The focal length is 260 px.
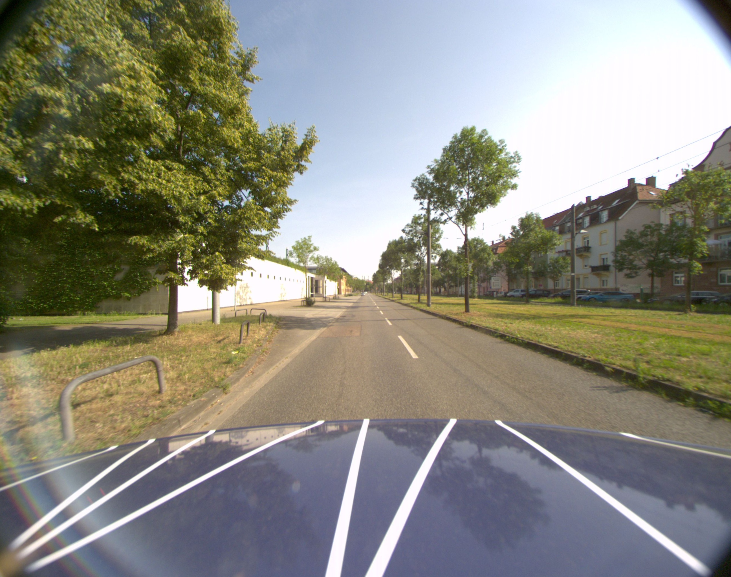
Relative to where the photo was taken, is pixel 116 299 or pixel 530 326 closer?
pixel 530 326

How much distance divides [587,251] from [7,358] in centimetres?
5858

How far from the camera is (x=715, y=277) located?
89.4 ft

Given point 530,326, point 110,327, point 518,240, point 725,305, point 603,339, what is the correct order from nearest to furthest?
point 603,339
point 530,326
point 110,327
point 725,305
point 518,240

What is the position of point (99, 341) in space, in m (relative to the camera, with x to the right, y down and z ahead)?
(-8.93, 1.67, 8.56)

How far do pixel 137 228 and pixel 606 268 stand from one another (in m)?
53.9

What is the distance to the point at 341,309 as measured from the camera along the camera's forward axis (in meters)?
23.5

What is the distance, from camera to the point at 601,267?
130ft

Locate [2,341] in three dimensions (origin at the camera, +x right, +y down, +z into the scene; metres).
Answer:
(-11.82, 1.62, 8.32)

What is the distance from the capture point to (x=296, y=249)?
25.2 m

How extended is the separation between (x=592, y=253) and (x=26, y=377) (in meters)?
58.1

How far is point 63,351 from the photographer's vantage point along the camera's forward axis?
6669mm

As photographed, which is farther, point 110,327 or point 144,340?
point 110,327

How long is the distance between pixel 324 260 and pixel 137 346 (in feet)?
109

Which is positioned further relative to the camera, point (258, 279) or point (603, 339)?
point (258, 279)

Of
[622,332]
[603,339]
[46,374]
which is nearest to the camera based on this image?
[46,374]

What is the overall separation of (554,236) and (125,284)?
33.7 metres

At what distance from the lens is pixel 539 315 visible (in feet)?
45.4

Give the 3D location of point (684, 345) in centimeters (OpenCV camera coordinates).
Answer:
(778, 133, 628)

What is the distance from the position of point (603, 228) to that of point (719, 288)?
16506 millimetres

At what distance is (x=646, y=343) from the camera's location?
6.45 meters

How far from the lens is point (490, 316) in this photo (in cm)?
1310

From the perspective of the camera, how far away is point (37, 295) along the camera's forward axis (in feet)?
54.3
